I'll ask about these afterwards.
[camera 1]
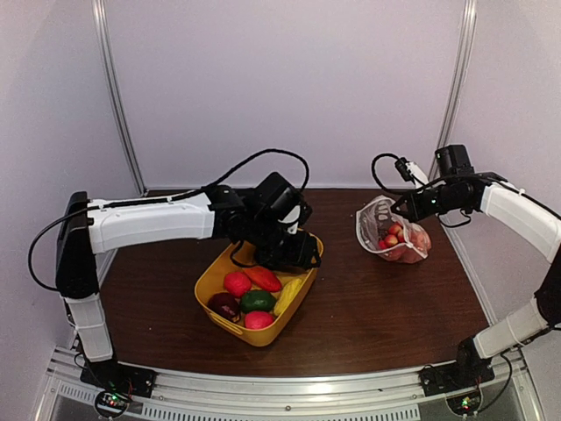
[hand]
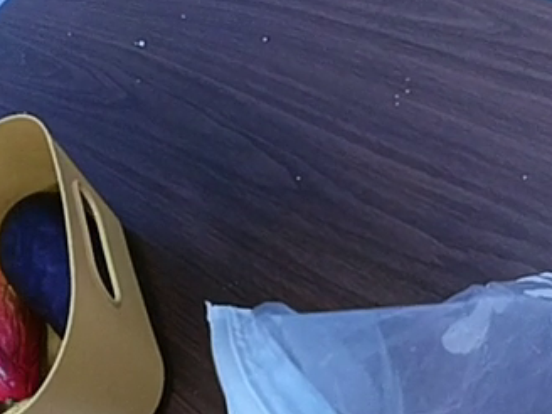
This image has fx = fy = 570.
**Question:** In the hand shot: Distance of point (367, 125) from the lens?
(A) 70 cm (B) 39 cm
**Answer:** B

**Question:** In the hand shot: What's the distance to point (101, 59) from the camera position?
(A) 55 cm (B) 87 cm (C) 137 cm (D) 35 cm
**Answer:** A

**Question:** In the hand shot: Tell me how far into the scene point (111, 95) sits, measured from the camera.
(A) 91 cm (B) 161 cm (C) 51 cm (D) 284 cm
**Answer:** C

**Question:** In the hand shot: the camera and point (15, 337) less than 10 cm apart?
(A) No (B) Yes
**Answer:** A

